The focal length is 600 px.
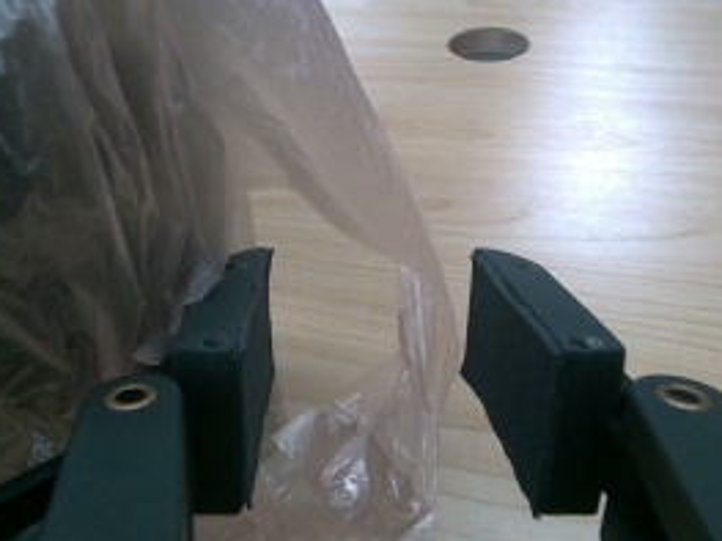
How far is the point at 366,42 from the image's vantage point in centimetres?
39.8

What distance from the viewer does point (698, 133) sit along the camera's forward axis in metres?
0.30

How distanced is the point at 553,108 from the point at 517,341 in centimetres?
27.0

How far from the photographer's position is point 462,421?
0.638ft

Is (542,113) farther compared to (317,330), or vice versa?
(542,113)

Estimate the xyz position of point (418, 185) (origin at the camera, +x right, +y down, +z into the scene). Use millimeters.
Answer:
(27, -40, 283)

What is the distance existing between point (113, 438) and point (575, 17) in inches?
16.54

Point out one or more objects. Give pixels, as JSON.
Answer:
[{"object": "clear plastic bag", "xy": [17, 207]}]

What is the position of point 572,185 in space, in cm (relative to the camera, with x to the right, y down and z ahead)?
(9.5, -3.9, 27.6)

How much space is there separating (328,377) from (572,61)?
0.846 ft

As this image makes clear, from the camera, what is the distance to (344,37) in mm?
405

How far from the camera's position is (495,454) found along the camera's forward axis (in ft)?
0.61

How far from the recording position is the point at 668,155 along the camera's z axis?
0.29m

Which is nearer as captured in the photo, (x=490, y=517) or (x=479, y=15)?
(x=490, y=517)

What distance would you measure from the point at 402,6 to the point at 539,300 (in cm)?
40.2

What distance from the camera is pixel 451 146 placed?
0.999ft

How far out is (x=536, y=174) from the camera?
0.931 ft

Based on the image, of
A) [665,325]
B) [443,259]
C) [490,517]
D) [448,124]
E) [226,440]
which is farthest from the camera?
[448,124]
